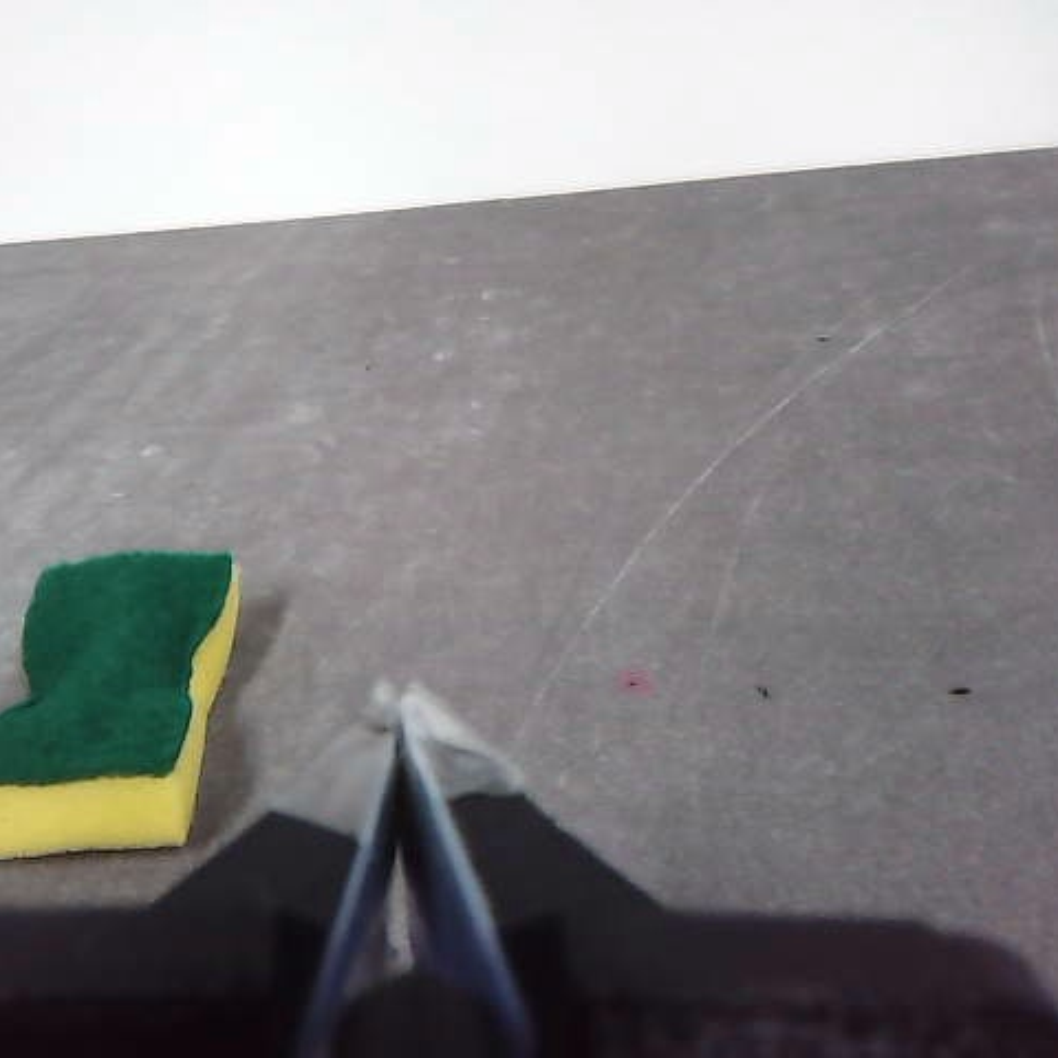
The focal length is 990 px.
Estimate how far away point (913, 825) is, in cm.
24.9
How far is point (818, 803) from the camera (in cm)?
25.8
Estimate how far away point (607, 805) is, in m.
0.267
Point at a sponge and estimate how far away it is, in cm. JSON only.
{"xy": [87, 765], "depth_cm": 26.1}
